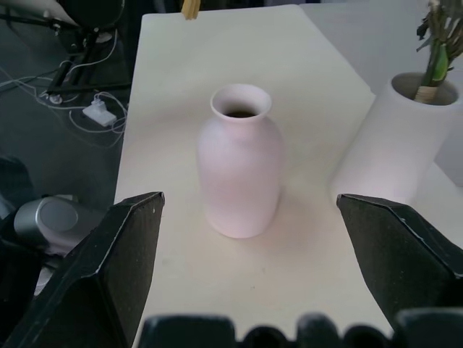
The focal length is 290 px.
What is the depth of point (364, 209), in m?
0.085
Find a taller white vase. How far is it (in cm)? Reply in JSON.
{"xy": [240, 146], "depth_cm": 21.5}
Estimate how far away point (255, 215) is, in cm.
26.7
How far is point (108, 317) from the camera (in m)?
0.061
